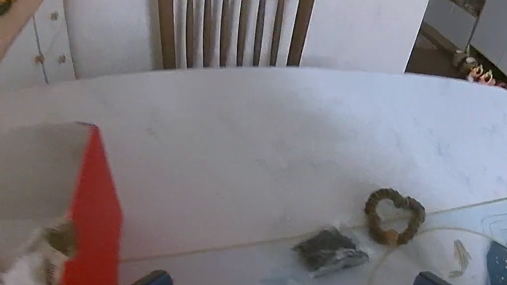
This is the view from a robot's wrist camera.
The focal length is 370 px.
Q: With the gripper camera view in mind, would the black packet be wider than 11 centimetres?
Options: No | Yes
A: No
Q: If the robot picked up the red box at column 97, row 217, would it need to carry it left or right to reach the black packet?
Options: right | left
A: right
